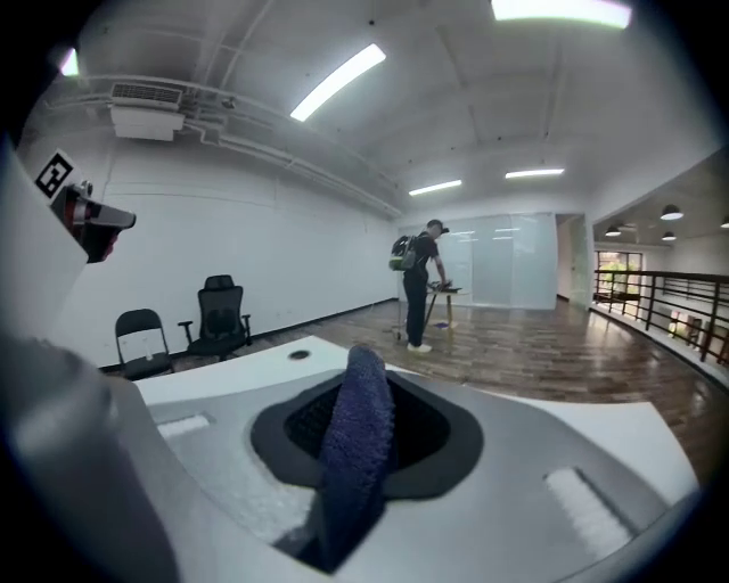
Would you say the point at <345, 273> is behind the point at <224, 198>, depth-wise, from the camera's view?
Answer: Yes
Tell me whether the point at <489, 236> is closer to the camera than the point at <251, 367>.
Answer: No
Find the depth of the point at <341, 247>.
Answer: 3.51 meters
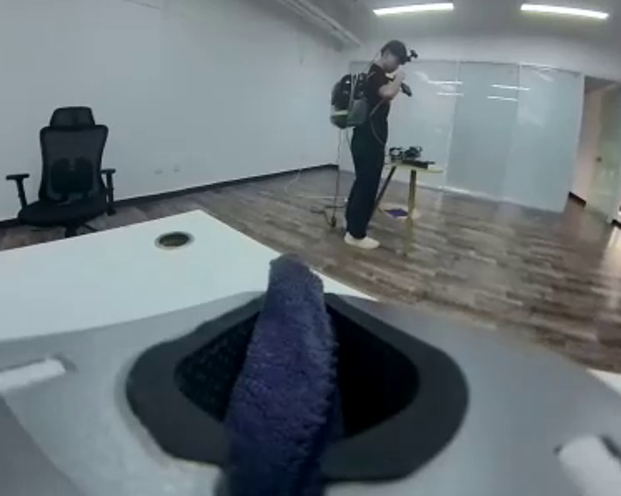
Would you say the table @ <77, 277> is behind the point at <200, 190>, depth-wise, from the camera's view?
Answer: No
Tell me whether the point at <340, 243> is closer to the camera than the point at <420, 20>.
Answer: Yes
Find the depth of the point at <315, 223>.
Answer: 2.35 meters
